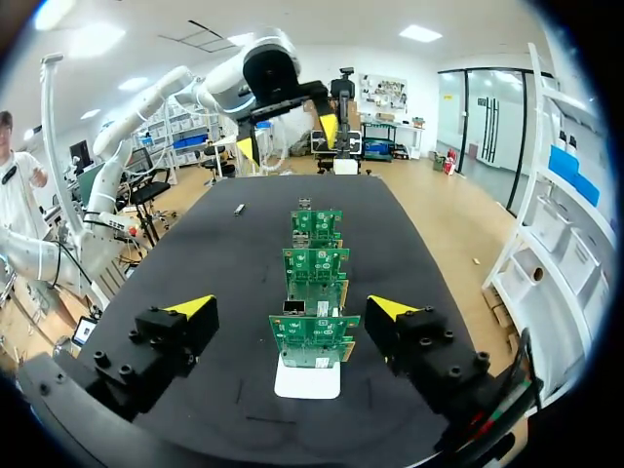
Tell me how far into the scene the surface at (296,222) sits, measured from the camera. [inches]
About 10.7 in.
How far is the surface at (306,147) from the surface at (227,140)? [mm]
I'd say 1680 mm.
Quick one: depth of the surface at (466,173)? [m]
The camera is 3.039 m from the surface at (466,173).
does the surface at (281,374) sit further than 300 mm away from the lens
No
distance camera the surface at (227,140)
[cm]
Somewhere near 237.8 cm.
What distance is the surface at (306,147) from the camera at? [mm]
The surface at (306,147) sits about 3630 mm away.
